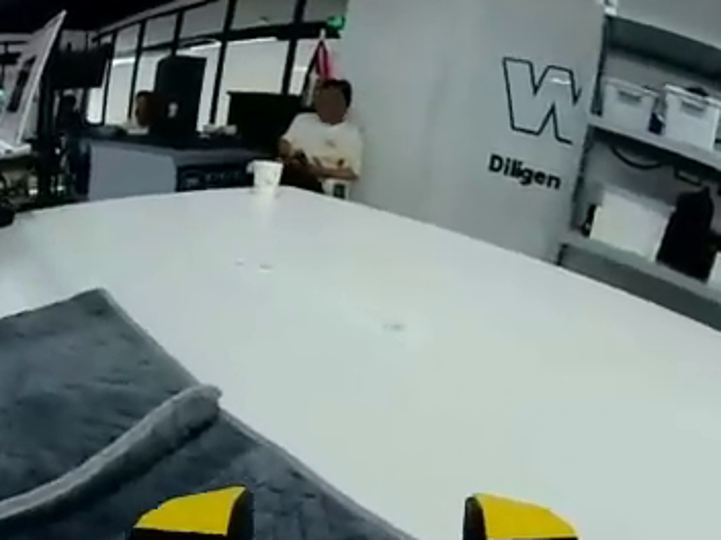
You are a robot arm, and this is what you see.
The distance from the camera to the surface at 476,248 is 90 cm.
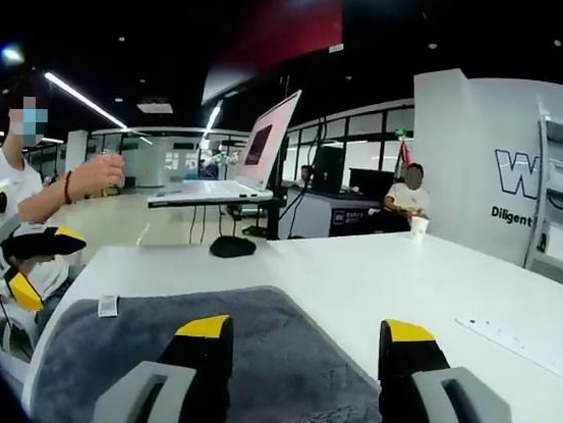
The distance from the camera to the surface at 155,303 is 23 cm.
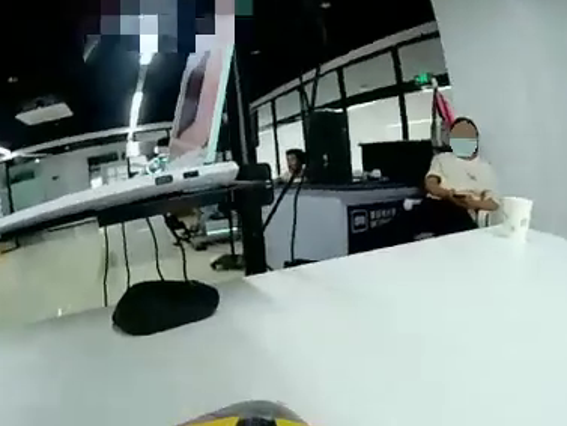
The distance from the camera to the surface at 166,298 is 27 cm.
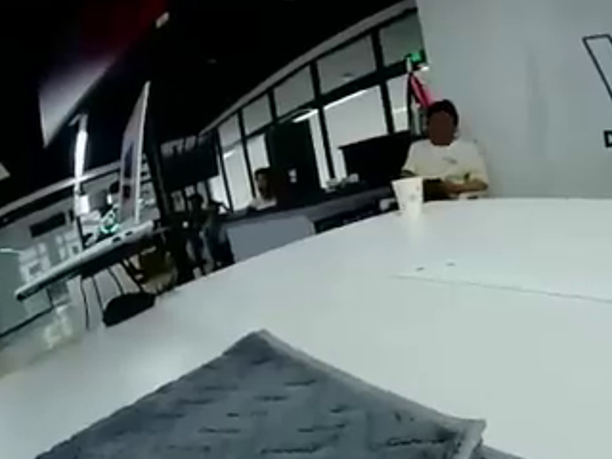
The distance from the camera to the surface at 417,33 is 344 cm.
